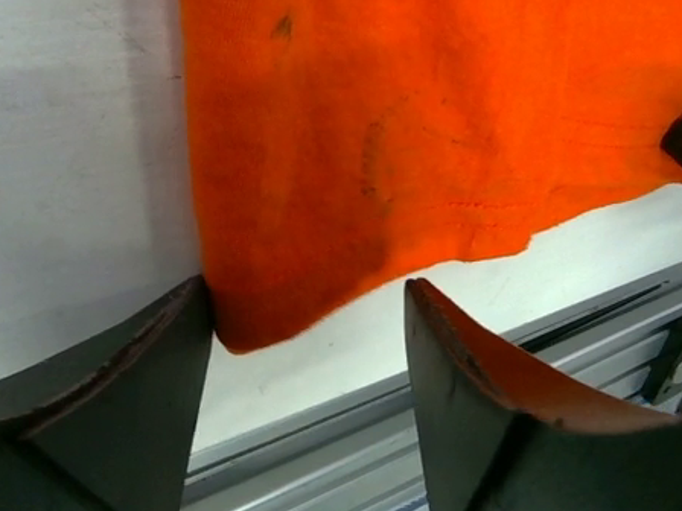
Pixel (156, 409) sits 11 cm from the camera.
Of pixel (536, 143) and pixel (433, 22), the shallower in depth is pixel (433, 22).
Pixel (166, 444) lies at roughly 11 cm from the camera.
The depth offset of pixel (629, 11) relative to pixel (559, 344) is -12 cm.
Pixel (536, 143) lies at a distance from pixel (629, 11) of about 5 cm.
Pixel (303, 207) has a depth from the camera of 14 cm.
